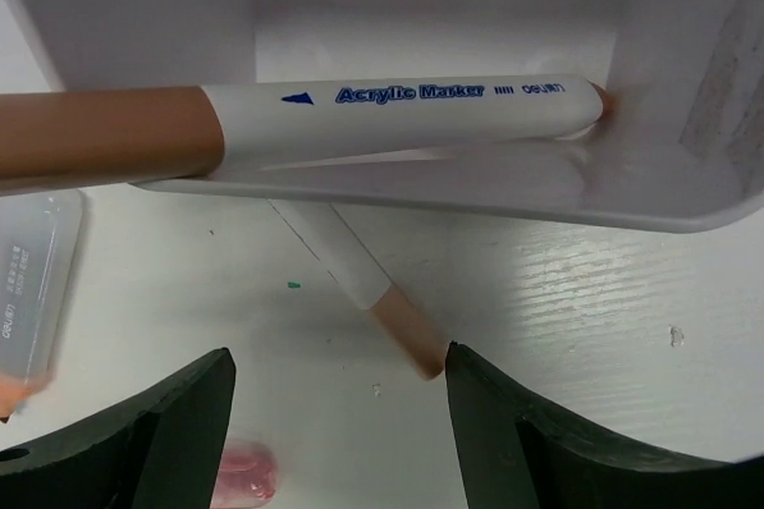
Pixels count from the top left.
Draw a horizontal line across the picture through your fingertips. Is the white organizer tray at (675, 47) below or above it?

above

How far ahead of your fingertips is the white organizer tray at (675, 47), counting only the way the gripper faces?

roughly 0.8 cm

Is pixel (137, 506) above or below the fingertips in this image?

below

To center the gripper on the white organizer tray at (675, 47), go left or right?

right

